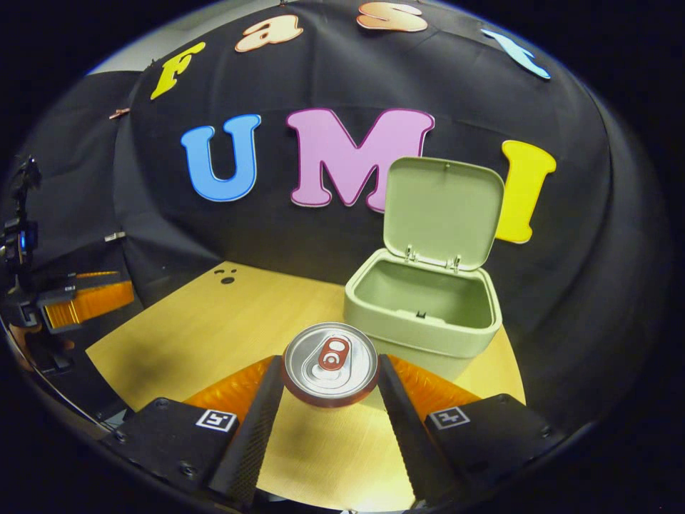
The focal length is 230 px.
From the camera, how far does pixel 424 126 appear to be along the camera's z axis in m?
0.400

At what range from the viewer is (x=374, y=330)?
0.841 ft

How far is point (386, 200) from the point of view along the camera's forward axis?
372mm

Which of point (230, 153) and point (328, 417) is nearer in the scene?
point (328, 417)

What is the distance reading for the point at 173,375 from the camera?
35.5 cm

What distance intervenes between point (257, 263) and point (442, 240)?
2.271 feet

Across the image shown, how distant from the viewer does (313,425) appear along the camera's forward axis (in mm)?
309

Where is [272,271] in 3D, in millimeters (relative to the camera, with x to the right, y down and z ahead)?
(-272, 64, 868)

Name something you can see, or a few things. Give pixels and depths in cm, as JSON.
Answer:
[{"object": "bench", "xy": [207, 321], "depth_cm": 56.7}, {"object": "pop can", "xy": [330, 363], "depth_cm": 11.6}]

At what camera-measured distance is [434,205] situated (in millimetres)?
344

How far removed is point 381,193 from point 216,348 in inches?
23.71

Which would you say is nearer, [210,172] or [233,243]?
[210,172]

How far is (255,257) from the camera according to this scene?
32.34 inches

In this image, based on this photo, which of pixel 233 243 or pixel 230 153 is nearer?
pixel 230 153

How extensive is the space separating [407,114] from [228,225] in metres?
0.680

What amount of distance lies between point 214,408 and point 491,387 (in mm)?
573

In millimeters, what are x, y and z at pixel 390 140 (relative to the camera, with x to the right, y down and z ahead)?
(111, -293, 442)

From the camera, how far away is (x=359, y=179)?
515 mm
